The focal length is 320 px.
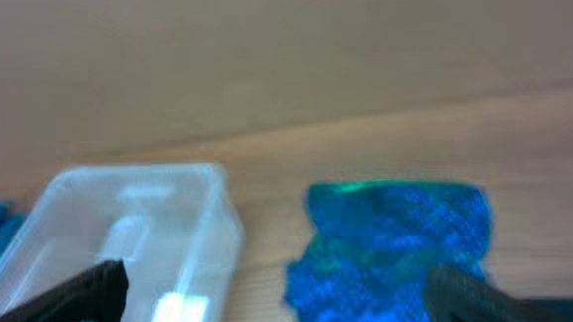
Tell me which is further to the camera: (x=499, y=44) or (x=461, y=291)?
(x=499, y=44)

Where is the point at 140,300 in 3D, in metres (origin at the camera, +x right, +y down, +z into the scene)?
(-0.211, 0.202, 0.453)

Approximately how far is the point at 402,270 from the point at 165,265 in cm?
33.6

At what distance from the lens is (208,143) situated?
620 millimetres

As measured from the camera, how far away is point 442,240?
40.4 cm

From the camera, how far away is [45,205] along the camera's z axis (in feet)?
1.426

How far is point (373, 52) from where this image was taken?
1.588ft

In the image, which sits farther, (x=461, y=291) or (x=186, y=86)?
(x=186, y=86)

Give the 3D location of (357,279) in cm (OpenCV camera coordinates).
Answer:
(8.5, 14.3, 39.2)

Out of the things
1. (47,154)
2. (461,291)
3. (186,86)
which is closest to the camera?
(461,291)

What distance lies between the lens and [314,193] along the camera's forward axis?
1.613 ft

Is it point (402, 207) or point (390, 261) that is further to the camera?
point (402, 207)

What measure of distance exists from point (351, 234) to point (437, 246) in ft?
0.343

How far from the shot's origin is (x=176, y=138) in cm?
64.9

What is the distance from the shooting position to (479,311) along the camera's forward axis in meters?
0.072

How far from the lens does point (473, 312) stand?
74mm

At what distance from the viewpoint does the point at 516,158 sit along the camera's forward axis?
0.451 metres

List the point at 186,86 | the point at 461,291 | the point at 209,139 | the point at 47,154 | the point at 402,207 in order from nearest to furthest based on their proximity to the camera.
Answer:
the point at 461,291, the point at 402,207, the point at 186,86, the point at 209,139, the point at 47,154

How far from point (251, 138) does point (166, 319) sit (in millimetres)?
324

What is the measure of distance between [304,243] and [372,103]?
0.268 m

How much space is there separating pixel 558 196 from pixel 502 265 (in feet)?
0.398

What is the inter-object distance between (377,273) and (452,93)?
326 millimetres

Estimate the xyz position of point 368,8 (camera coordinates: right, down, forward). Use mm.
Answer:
(110, -206, 434)
